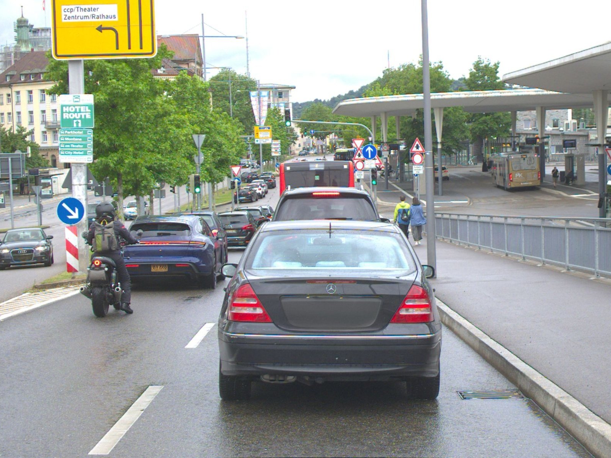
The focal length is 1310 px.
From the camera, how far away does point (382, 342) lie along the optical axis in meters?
9.14

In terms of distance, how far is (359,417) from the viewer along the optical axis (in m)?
9.31

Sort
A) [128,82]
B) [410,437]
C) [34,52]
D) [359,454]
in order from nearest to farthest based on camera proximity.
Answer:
[359,454]
[410,437]
[34,52]
[128,82]

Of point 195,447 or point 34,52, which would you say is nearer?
point 195,447

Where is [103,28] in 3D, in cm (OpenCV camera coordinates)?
(-448, -442, 2909)

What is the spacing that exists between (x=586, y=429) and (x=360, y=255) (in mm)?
2002

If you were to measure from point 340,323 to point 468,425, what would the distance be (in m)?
1.15

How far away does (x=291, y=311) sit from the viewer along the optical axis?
9.20 meters

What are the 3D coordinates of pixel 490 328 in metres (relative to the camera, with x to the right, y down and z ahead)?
(2.04, 1.10, 14.43)

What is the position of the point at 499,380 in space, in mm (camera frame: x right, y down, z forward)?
(1679, 1303, 11325)

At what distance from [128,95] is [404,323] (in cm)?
3052

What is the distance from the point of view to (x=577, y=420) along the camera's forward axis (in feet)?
28.7

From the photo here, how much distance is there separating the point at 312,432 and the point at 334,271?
1565 mm

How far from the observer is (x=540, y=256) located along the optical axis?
2816cm

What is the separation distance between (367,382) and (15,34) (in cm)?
2167

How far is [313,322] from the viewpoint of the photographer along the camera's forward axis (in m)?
9.25

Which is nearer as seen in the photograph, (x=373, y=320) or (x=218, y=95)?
(x=373, y=320)

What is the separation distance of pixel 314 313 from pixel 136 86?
97.4ft

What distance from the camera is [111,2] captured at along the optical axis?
2906 centimetres

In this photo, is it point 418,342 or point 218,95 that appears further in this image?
point 218,95

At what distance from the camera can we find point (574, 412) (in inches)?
343

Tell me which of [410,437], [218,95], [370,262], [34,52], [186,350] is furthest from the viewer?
[218,95]

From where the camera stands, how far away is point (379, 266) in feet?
32.1
